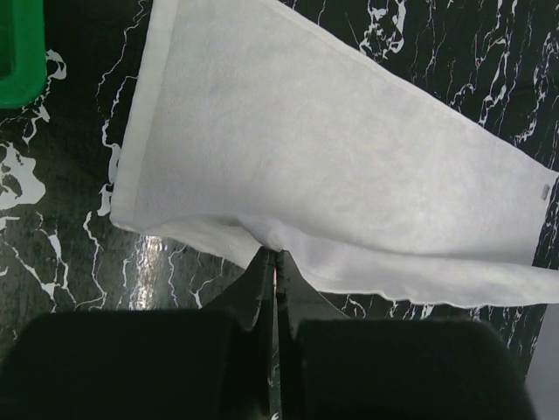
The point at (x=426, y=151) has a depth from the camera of 0.405 m.
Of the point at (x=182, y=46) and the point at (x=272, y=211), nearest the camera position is the point at (x=182, y=46).
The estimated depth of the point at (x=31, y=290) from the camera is 0.230 m.
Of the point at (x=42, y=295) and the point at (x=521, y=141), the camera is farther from the point at (x=521, y=141).
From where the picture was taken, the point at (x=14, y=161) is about 0.213 m away.
